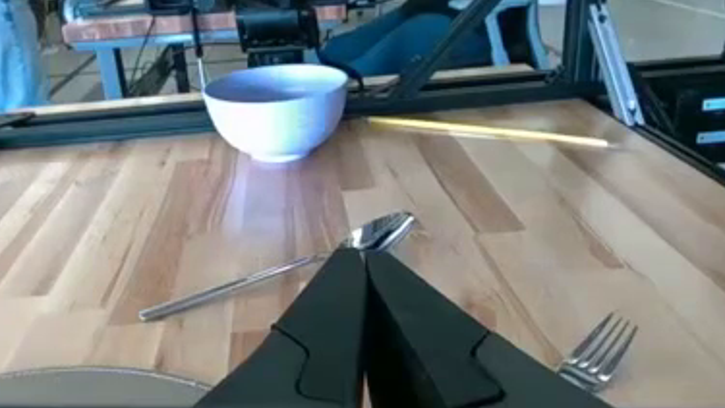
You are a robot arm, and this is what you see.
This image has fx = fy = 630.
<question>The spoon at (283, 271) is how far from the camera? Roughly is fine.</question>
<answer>45 centimetres, roughly.</answer>
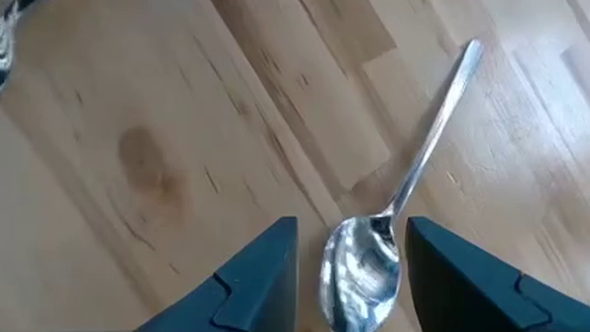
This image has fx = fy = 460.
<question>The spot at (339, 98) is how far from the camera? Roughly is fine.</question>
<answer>23 centimetres, roughly.</answer>
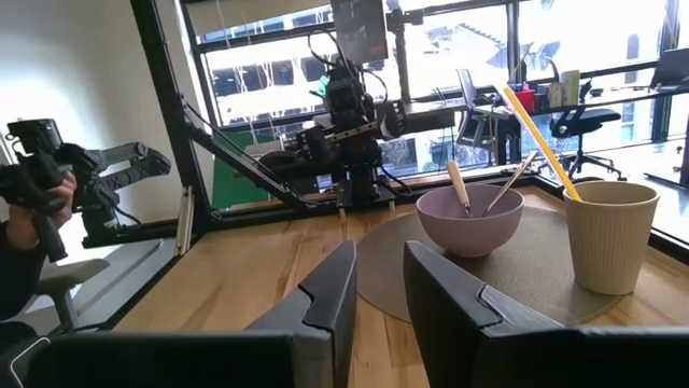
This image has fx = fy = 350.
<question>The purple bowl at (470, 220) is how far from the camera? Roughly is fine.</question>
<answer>44 centimetres, roughly.</answer>
